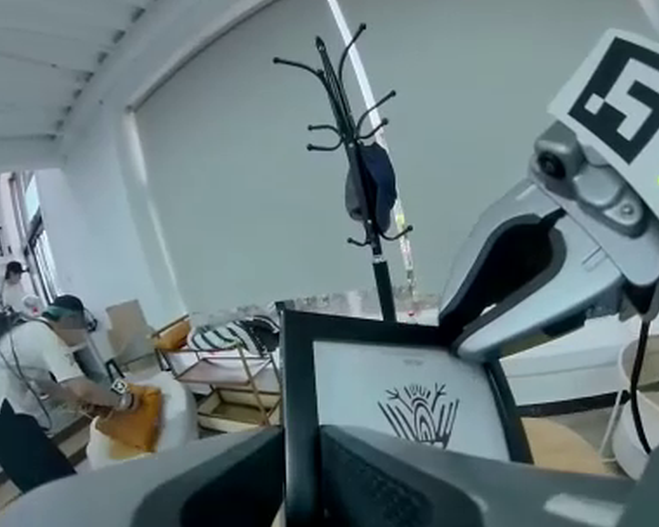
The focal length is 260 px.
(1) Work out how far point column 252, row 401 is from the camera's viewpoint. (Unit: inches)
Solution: Approximately 66.5 inches.
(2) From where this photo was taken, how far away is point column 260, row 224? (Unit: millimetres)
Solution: That's 1609 millimetres.
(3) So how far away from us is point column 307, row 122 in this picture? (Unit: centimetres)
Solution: Its depth is about 138.7 centimetres.
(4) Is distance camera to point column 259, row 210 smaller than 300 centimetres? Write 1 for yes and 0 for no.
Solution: 1
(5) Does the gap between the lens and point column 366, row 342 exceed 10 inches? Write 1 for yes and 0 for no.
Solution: 0
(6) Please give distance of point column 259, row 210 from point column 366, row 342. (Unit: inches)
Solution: My estimate is 61.5 inches.
